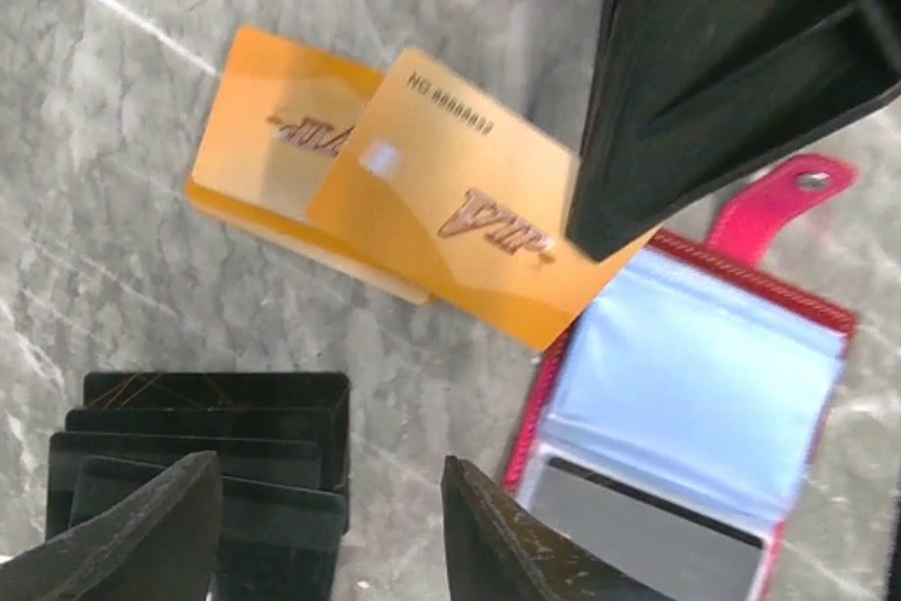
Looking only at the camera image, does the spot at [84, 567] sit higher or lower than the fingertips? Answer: lower
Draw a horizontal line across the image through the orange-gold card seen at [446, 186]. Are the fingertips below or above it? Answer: below
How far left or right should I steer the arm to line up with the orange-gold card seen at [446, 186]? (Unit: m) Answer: 0.028 m to the right
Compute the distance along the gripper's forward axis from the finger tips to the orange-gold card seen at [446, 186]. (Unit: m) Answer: roughly 0.086 m
